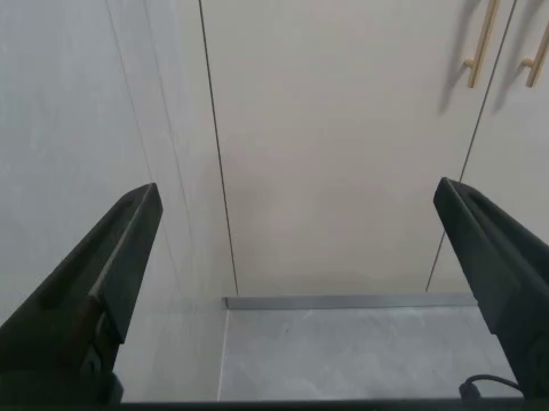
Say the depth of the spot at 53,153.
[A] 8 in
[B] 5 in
[A]
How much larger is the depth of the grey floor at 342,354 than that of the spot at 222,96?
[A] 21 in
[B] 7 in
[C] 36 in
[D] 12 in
[D]
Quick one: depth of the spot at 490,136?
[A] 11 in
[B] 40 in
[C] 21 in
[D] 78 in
[C]
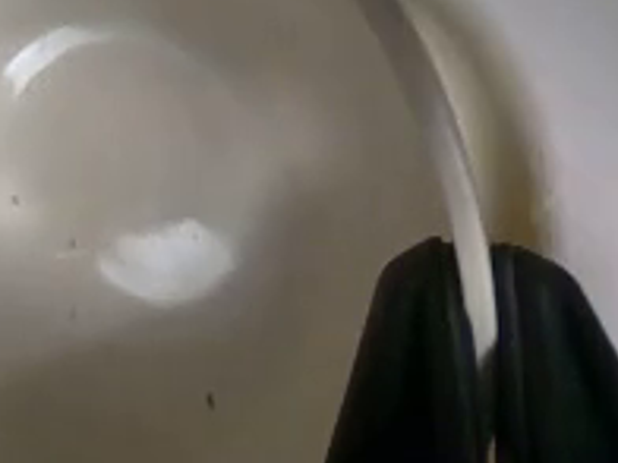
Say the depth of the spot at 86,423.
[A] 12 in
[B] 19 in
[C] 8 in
[C]
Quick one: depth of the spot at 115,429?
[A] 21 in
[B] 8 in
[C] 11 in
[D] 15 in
[B]
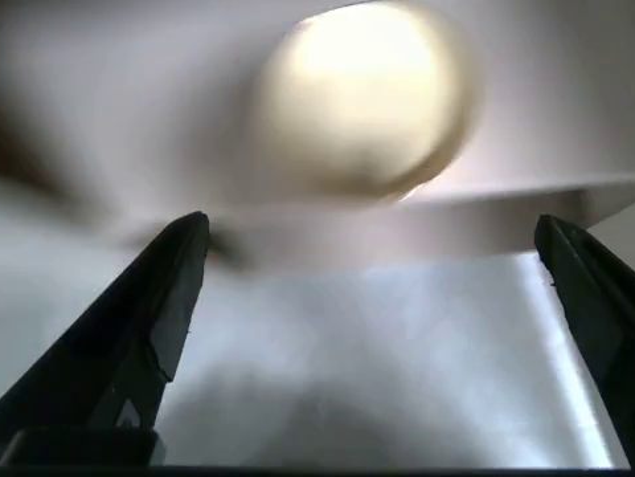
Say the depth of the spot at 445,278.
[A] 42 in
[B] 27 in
[B]
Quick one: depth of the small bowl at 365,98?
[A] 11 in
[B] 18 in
[A]
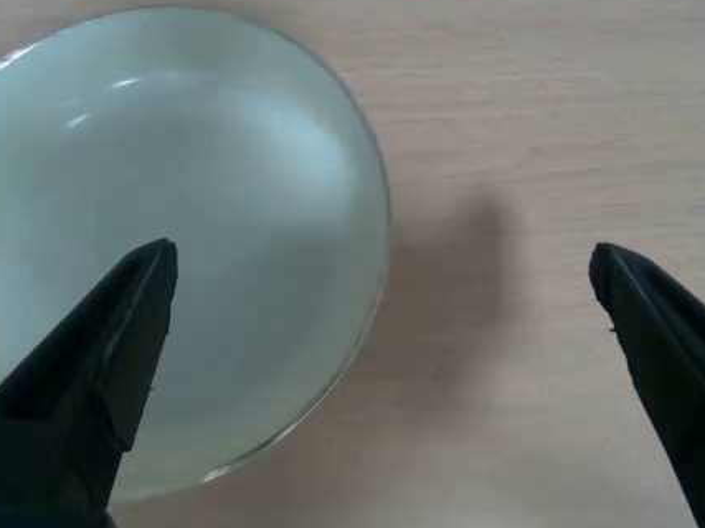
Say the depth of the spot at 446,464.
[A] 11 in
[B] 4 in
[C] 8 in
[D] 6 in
[D]
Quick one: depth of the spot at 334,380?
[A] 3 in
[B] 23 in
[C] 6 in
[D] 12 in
[C]
